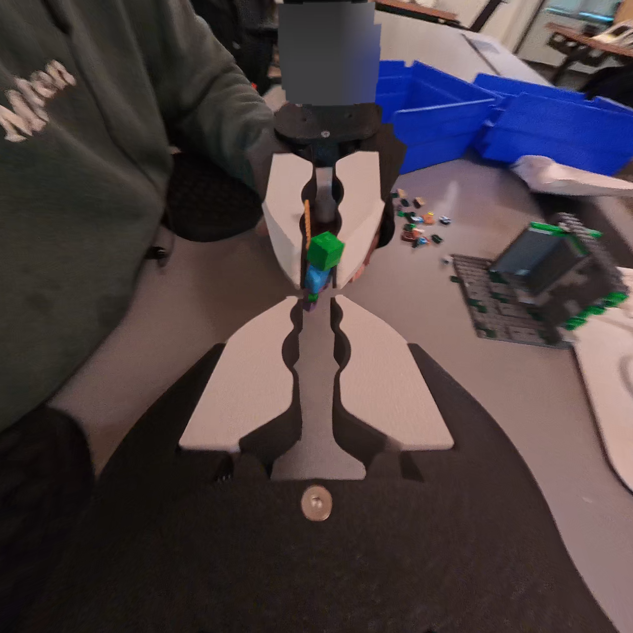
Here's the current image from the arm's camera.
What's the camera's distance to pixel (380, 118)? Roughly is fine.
About 17cm.

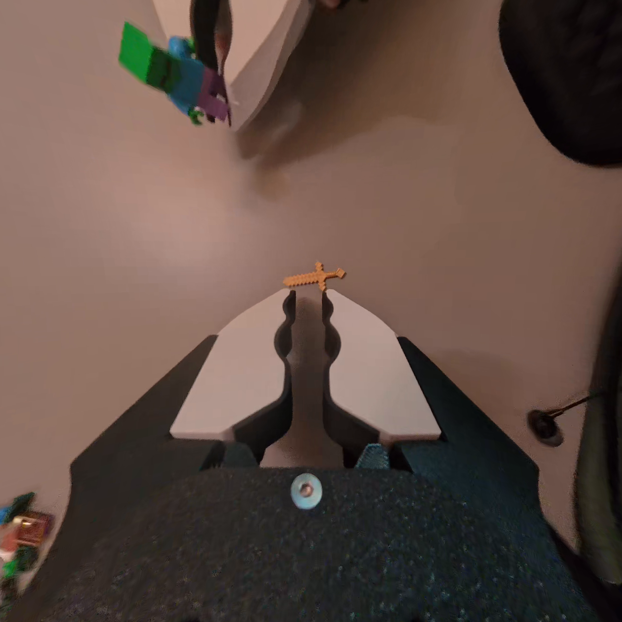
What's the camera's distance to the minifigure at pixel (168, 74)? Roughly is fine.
About 9cm.

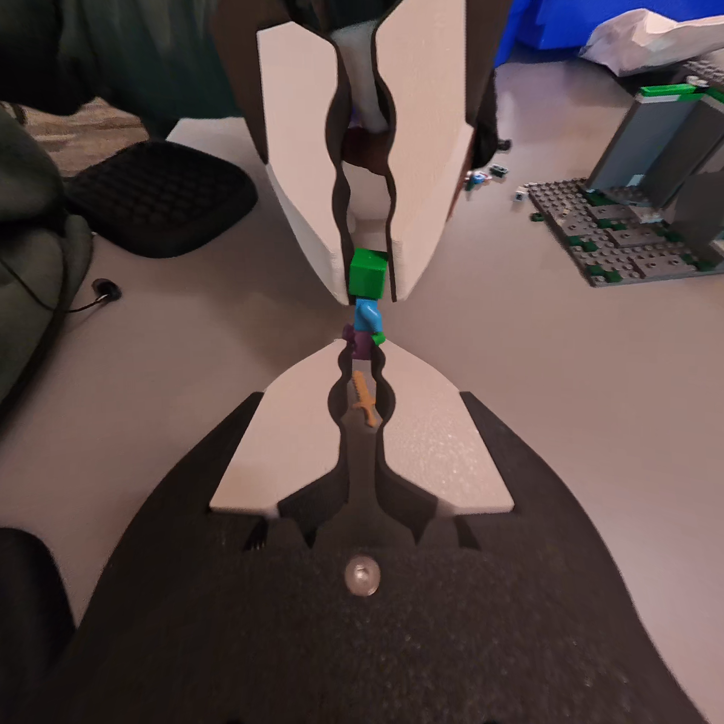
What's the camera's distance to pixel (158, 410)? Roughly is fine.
About 18cm.

